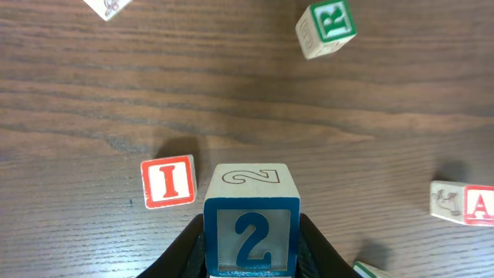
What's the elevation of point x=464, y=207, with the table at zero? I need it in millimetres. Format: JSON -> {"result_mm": 29}
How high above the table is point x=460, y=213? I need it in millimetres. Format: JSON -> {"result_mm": 26}
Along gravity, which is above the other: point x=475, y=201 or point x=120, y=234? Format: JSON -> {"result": "point x=475, y=201"}
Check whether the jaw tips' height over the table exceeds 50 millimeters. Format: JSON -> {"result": true}
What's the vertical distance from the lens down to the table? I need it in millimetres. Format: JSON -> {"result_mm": 192}
